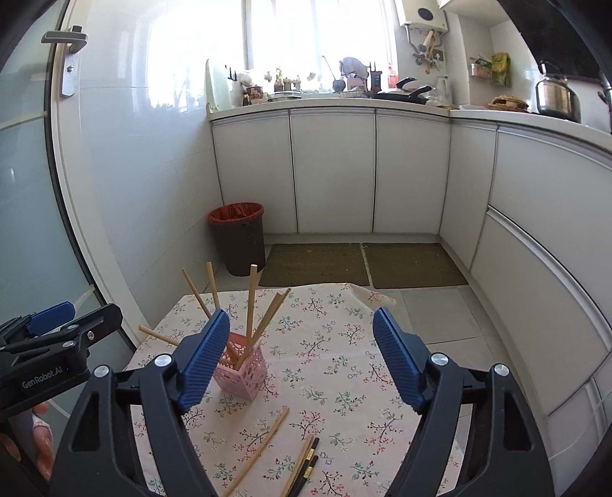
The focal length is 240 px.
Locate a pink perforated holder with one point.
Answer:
(245, 372)

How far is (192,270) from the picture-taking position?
941 mm

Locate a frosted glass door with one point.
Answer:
(26,191)

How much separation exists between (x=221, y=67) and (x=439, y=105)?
1.29 m

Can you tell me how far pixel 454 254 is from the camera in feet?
3.47

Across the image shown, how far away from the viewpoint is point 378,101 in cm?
87.4

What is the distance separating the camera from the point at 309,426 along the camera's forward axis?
0.30 meters

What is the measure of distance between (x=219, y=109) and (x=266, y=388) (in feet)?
4.04

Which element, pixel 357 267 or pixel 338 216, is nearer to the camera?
pixel 357 267

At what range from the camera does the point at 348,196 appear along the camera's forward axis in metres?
1.15

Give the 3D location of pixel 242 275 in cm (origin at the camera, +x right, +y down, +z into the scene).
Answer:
(-28.9, 10.9, 112.8)

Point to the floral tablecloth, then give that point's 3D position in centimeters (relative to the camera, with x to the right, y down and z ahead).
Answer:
(336,366), at (6.4, 21.1, 39.8)

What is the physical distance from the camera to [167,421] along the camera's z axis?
47 mm

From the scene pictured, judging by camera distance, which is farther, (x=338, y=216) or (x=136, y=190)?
(x=338, y=216)

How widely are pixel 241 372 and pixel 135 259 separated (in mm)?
546

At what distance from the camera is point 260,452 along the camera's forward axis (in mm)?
257

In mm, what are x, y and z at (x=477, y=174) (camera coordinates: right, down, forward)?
(731, -327, 739)

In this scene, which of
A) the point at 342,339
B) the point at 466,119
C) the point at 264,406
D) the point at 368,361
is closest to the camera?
the point at 264,406

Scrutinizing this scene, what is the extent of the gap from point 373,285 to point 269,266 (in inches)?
20.10

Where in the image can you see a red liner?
(237,213)

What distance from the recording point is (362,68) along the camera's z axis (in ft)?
3.48
